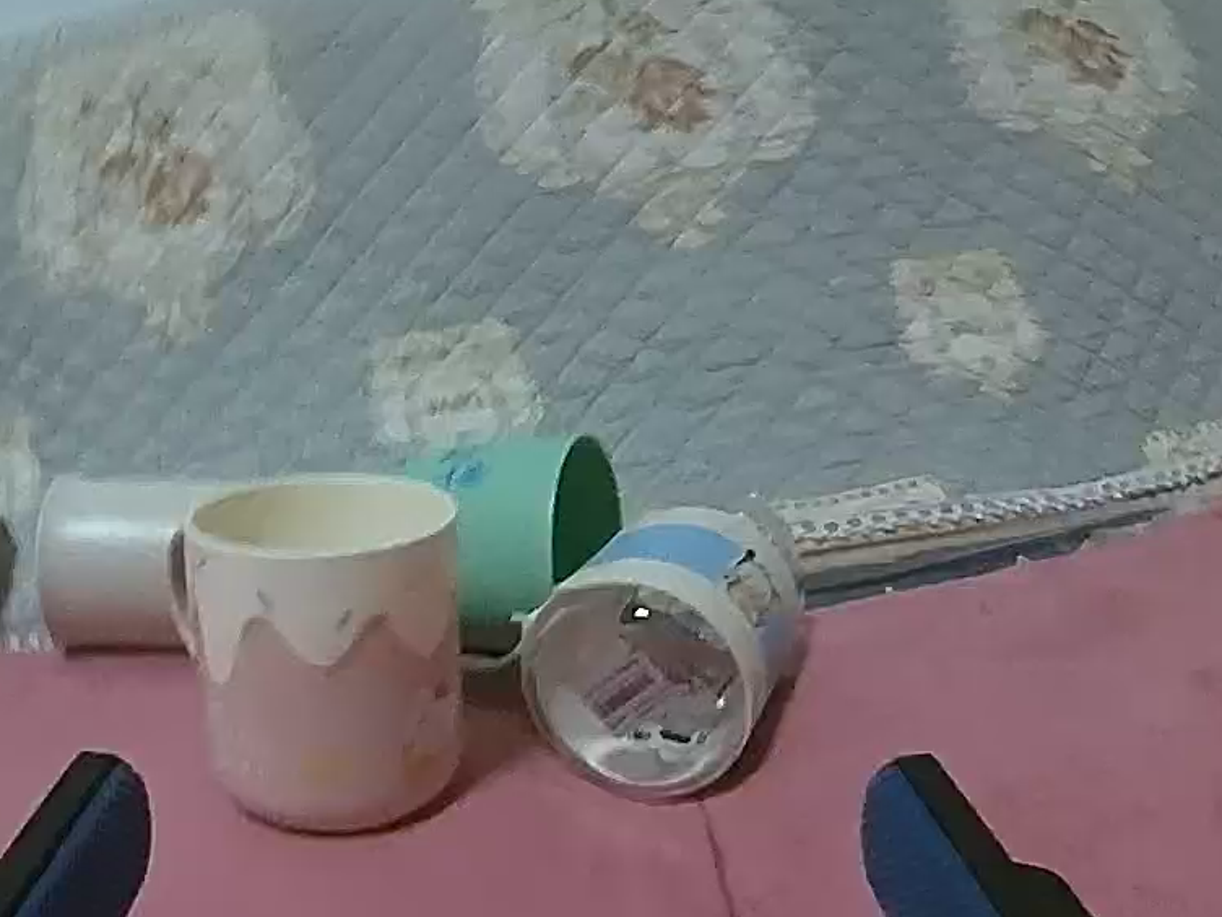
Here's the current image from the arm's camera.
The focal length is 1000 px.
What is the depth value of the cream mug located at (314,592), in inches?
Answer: about 10.2 in
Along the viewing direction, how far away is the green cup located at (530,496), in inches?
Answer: about 14.9 in
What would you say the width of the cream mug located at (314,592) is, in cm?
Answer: about 7.7 cm
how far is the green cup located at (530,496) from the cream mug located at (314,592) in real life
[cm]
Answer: about 13.5 cm
